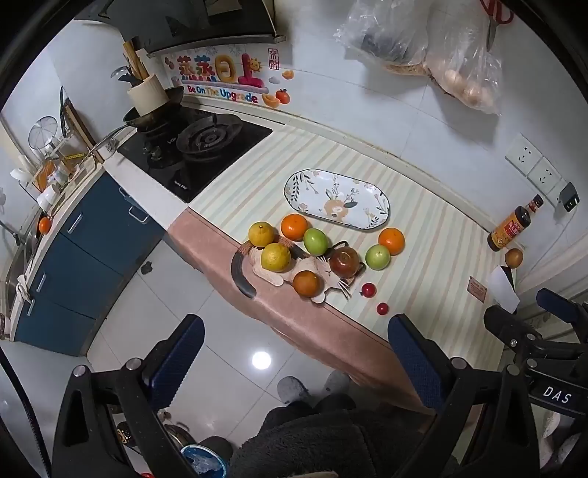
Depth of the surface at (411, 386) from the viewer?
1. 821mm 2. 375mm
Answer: 2
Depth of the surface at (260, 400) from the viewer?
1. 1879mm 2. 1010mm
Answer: 2
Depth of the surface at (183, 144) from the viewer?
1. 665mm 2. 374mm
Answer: 1
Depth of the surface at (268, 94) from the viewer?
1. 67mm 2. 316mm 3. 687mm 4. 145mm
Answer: 3
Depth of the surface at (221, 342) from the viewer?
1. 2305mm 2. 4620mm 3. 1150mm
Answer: 3
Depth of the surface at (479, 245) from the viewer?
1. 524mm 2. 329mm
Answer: 1
